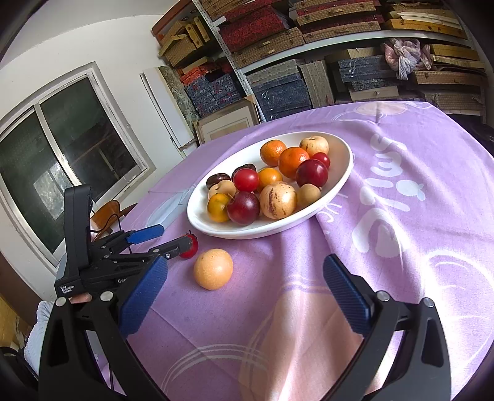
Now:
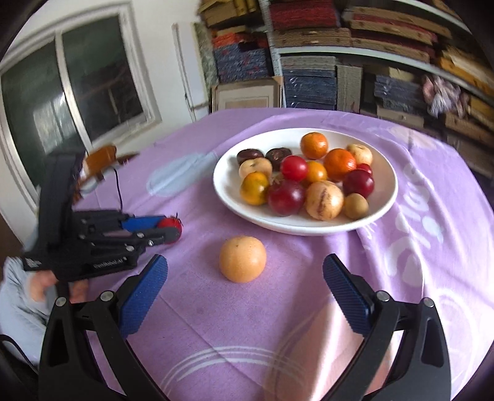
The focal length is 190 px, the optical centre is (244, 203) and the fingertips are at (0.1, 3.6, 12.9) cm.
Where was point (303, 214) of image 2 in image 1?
[263, 218]
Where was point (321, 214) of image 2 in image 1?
[275, 213]
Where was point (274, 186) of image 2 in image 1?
[231, 201]
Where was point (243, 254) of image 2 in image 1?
[207, 264]
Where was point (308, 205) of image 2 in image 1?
[262, 209]
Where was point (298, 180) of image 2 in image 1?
[250, 190]
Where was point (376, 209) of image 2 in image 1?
[327, 192]
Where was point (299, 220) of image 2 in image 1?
[260, 224]
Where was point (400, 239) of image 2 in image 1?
[367, 212]
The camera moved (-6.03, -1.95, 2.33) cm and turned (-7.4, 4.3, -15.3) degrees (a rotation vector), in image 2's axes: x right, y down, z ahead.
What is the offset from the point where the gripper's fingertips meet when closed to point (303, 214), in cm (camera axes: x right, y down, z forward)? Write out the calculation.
In image 1: (263, 218)
Lens distortion: small
With the camera's turn undone = (263, 218) rotated by (7.4, -4.3, 15.3) degrees = (247, 196)
Shift in x = 247 − 303 = -56 px
Pixels from centre = 247 − 244 = 3 px
Depth = (focal length × move right − pixels from centre × move ahead) / shift = (190 × (-6.03) − 3 × 2.33) / (-56) = (-1145.7 − 6.99) / (-56) = -1152.69 / (-56) = 20.6 cm
Right of the camera ≈ 6.6 cm
Down from the camera ≈ 1.3 cm
Offset = (right, down, depth) − fingertips = (6.6, 1.3, 20.6) − (0.1, 3.6, 12.9) = (6.5, -2.3, 7.7) cm
Between the fingers? no
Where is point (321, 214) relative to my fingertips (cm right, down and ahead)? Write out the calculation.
In image 1: (275, 213)
Lens distortion: too large to triangulate
Depth ≈ 17.9 cm
Right of the camera ≈ 7.7 cm
Down from the camera ≈ 1.2 cm
Offset = (right, down, depth) − fingertips = (7.7, 1.2, 17.9) − (0.1, 3.6, 12.9) = (7.6, -2.4, 5.0) cm
Between the fingers? no
